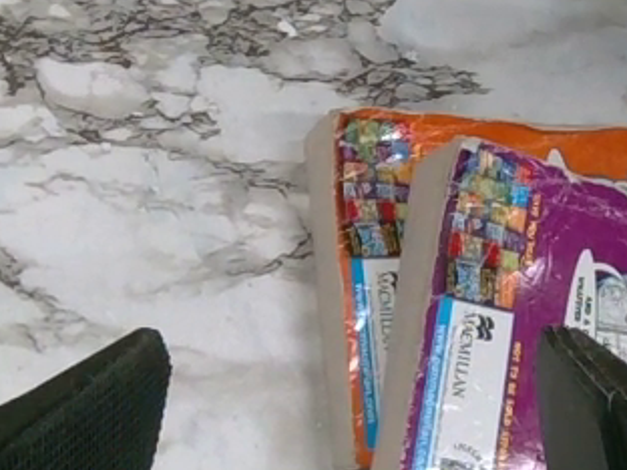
depth of the surface at (x=366, y=47) (cm) = 37.3
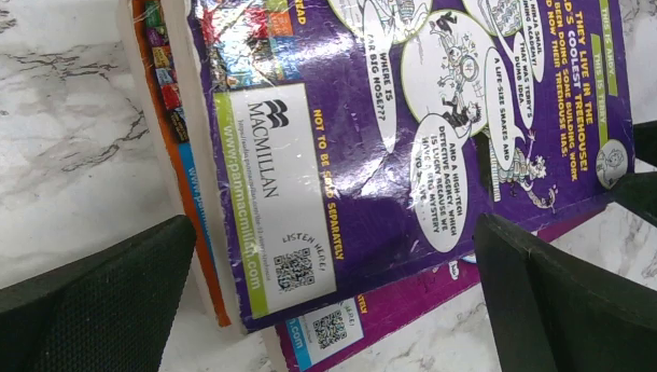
depth of the surface at (x=582, y=342) (cm) = 8.1
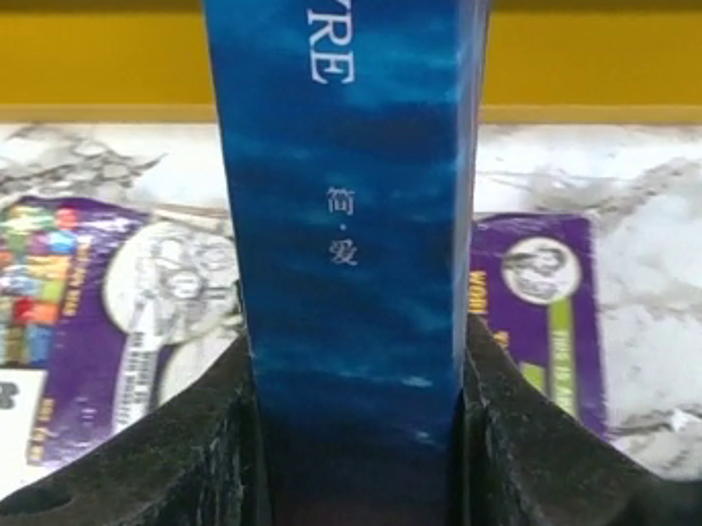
depth of the surface at (x=194, y=178) (cm) = 38.8
